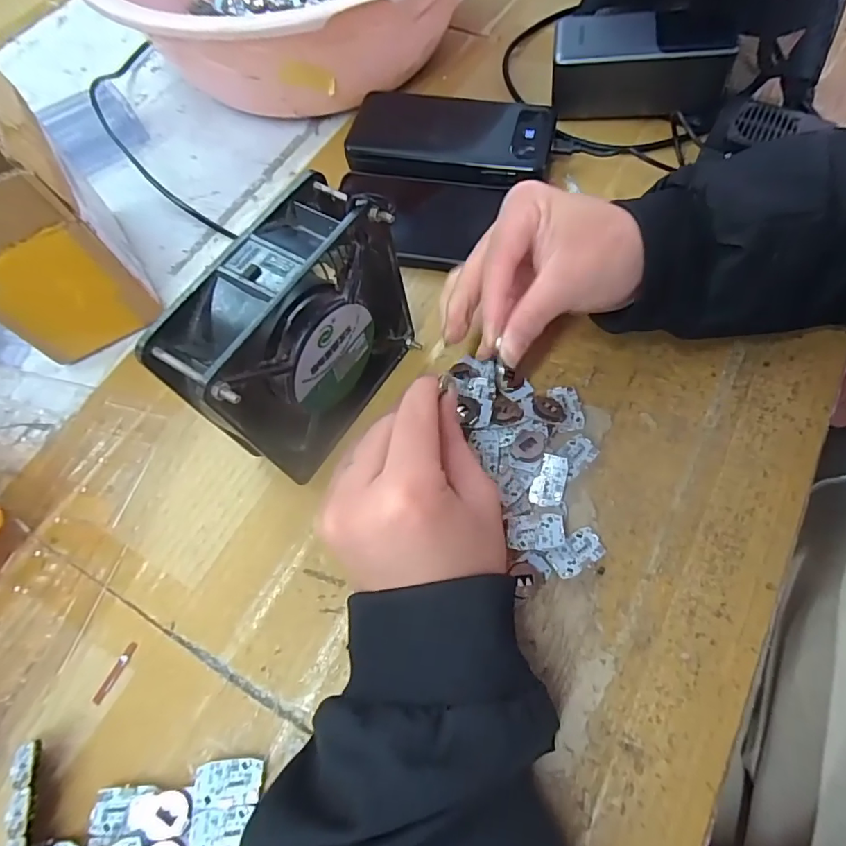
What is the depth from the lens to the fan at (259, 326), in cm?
26.0
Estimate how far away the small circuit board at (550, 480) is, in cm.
27.7
